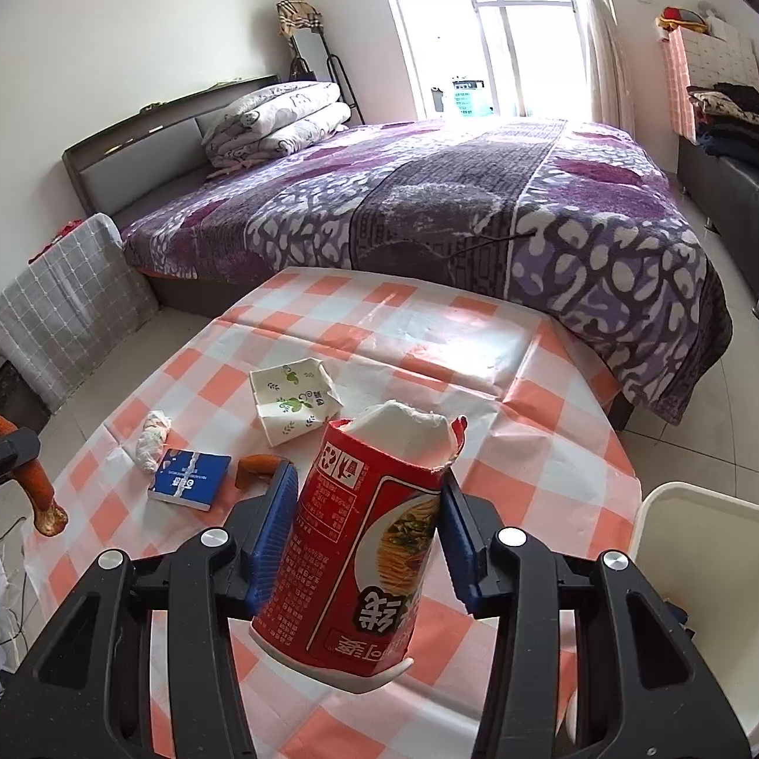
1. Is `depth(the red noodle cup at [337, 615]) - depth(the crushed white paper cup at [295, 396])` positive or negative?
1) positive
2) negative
2
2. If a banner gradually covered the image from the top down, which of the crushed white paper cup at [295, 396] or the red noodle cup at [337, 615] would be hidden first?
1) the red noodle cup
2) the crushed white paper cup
2
